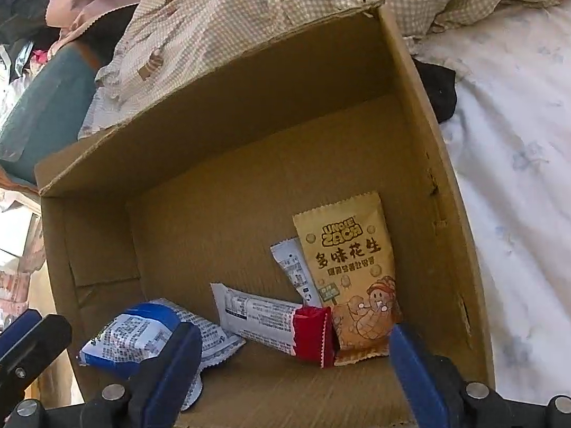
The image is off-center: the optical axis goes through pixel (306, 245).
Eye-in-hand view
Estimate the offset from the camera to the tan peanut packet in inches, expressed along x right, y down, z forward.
1.3, -0.1, 8.3
